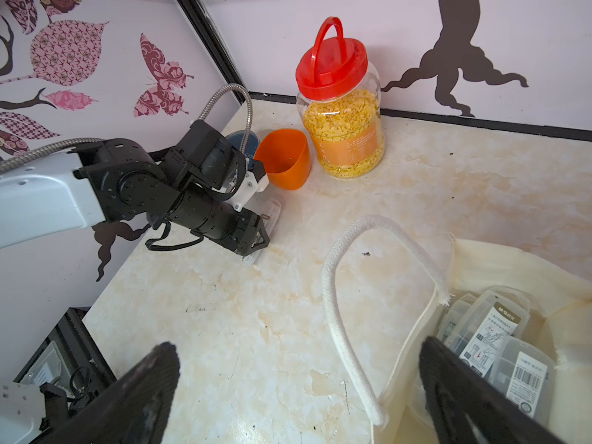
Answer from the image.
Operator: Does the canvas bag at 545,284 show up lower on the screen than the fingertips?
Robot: no
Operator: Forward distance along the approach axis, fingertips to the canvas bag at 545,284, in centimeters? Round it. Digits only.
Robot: 12
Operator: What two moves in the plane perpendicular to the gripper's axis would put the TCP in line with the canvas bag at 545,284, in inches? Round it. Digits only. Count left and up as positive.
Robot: -9, -3
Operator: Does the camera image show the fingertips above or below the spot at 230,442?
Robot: above
